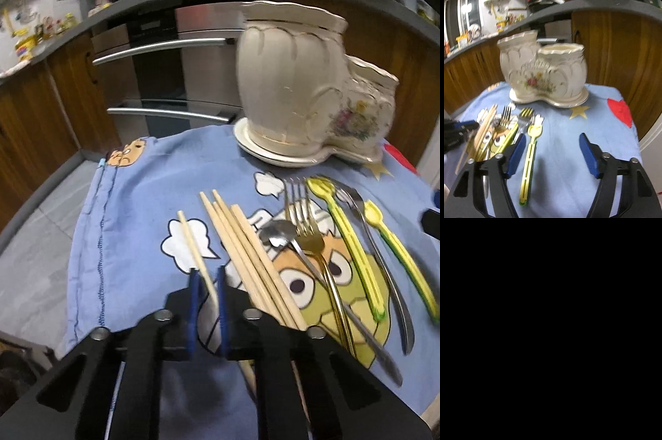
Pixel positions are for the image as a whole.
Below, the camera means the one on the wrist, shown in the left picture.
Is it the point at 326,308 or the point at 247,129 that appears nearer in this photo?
the point at 326,308

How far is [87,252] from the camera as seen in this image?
0.433 feet

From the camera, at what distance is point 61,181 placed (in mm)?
981

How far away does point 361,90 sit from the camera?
122mm

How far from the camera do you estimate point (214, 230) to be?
0.494 feet

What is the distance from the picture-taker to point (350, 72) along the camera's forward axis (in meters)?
0.12

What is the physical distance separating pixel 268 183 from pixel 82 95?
3.148 ft

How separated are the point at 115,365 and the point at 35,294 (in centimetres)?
92.1

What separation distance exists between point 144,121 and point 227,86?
0.36 meters

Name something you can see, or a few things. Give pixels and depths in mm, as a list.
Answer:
- gold fork [305,223]: 153 mm
- steel spoon [280,233]: 147 mm

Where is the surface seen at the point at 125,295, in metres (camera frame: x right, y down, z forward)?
(-0.060, 0.048, 0.116)

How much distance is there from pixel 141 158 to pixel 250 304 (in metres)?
0.17

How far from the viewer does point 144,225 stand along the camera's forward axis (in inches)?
5.89

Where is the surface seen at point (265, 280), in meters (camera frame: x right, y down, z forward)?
(0.029, 0.037, 0.125)

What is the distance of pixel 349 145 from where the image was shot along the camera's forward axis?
0.17 meters

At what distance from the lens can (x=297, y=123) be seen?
0.14 metres

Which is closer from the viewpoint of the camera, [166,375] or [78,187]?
[166,375]

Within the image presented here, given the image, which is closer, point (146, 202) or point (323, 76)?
point (323, 76)
